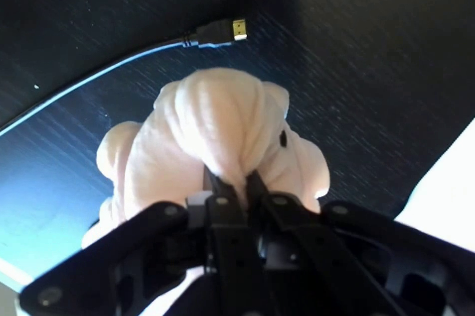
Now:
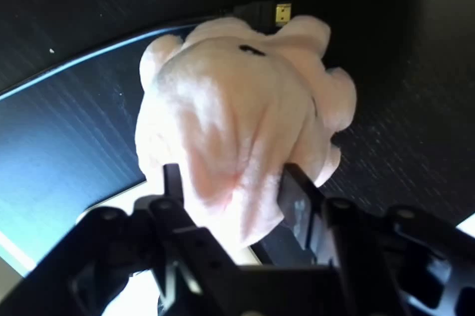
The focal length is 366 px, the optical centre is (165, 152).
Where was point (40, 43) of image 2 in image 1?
[24, 81]
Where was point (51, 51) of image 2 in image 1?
[36, 86]
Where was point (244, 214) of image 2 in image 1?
hidden
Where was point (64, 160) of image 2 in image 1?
[62, 186]
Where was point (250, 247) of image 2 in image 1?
hidden
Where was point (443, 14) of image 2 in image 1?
[371, 4]
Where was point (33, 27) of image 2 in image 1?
[16, 68]
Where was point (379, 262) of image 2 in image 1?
on the gripper
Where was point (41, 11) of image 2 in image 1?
[21, 53]
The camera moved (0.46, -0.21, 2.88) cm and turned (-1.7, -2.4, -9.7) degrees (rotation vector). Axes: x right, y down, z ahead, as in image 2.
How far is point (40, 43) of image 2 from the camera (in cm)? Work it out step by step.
Match in image 1: (24, 81)
Lens distortion: small
Corrected for the turn = (24, 81) rotated by (1.7, 2.4, 9.7) degrees = (55, 49)
Parallax in x = 55 - 40 = 15 px
Pixels from centre = 55 - 165 = -110 px
Depth = (focal length * move right - pixels from centre * move ahead) / parallax = (366 * 0.46 - (-110) * 2.88) / 15 = (168.36 - (-316.8)) / 15 = 485.16 / 15 = 32.3 cm
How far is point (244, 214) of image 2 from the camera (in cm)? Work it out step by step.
Match in image 1: hidden, so can't triangulate
Depth: about 18.0 cm
